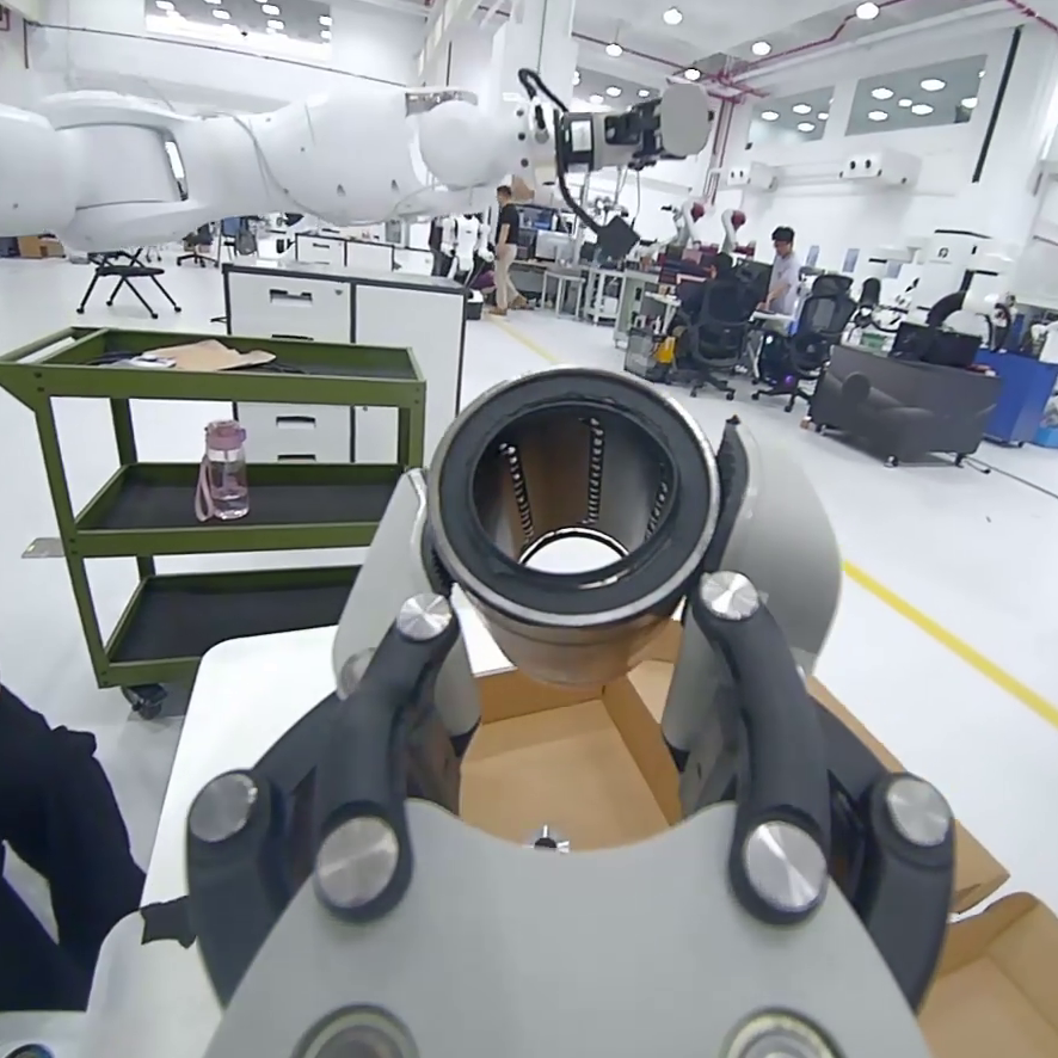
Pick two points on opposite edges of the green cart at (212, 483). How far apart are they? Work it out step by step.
Real span ≈ 69.9 cm
Edge pixels: (61, 539), (424, 405)
Span in pixels = √((424 − 61)² + (539 − 405)²) = 387 px
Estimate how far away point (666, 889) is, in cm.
5.6
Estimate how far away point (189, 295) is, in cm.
413.3
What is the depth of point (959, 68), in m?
4.574
